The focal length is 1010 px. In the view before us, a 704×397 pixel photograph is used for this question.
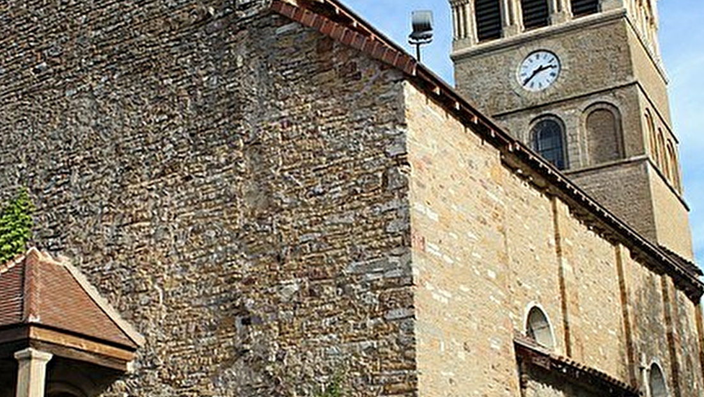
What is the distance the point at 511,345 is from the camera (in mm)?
12317

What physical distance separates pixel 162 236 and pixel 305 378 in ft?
9.73

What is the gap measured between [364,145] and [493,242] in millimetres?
2288

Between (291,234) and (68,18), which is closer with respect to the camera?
(291,234)

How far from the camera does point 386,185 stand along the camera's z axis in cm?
1119

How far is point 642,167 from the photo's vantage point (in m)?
27.6

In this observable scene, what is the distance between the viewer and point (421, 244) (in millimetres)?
11019

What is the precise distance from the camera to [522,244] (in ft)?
46.7

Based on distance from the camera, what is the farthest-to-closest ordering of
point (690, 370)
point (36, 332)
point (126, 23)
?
1. point (690, 370)
2. point (126, 23)
3. point (36, 332)

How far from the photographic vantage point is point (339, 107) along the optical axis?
38.6 ft

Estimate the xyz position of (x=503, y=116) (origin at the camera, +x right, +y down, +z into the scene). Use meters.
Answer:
(4.41, -2.38, 29.77)

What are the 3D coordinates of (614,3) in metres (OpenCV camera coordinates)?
(7.48, -5.57, 29.42)

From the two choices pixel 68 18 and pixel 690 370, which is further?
pixel 690 370

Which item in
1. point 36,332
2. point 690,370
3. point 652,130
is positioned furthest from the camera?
point 652,130

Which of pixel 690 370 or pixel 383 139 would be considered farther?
pixel 690 370

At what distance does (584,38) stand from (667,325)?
12303 millimetres

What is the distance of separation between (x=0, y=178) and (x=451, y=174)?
6.97 m

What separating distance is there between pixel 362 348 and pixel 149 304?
318cm

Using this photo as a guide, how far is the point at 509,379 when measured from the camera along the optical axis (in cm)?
1209

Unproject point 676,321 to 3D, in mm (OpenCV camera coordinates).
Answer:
(6379, 2414, 20174)

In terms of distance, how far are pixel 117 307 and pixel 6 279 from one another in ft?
4.73

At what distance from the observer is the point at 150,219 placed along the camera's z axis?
12.9 meters

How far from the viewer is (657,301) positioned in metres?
19.6
